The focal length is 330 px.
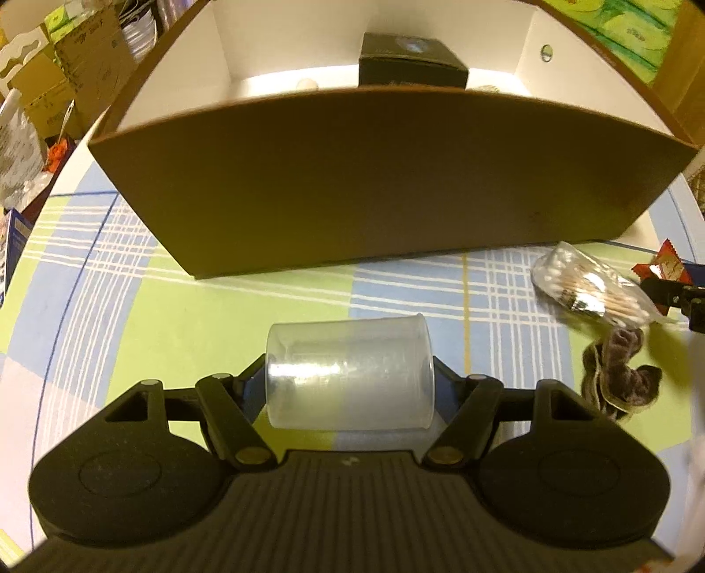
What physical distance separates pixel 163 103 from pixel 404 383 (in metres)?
0.195

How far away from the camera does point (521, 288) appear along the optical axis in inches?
7.67

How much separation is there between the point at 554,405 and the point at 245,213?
144 millimetres

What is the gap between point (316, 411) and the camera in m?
0.123

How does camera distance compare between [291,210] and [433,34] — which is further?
[433,34]

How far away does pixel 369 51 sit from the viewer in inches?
7.72

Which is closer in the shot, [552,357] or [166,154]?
[166,154]

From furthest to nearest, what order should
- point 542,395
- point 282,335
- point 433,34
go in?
point 433,34
point 282,335
point 542,395

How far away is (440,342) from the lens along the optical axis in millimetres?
180

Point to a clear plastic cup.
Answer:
[350, 373]

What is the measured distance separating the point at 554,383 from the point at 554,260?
11.1 cm

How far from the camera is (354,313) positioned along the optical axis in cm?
18.8

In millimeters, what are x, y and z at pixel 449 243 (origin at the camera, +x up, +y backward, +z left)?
(23, -193, -61)

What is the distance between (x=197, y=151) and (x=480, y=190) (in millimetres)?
127

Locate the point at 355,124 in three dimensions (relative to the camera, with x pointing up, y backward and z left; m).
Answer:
(0.055, -0.106, -0.002)

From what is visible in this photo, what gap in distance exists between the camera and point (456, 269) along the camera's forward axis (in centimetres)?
20.1

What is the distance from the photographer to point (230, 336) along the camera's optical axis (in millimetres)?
181

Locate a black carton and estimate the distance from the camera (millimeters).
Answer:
[412,66], 192 millimeters

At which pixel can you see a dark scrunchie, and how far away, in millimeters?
(617, 375), 137 millimeters

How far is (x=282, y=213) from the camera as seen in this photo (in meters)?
0.149

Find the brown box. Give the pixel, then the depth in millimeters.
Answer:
(375,176), 133 millimeters
